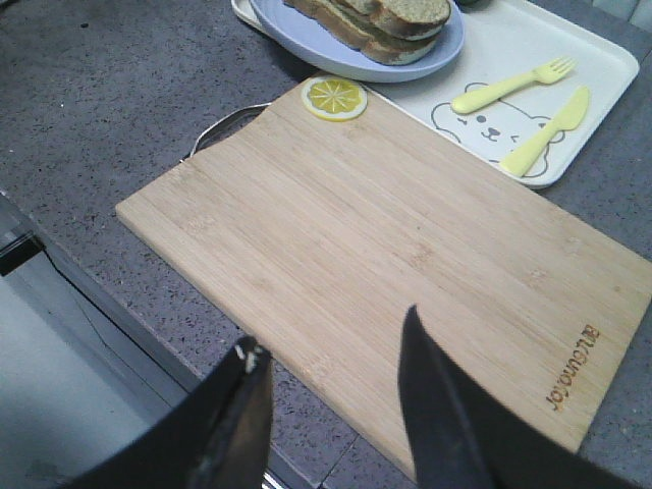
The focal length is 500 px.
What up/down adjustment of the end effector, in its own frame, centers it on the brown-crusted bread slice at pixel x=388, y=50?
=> up by 65 mm
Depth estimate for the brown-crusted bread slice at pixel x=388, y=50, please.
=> 473 mm
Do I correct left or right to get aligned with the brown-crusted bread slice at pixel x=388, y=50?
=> right
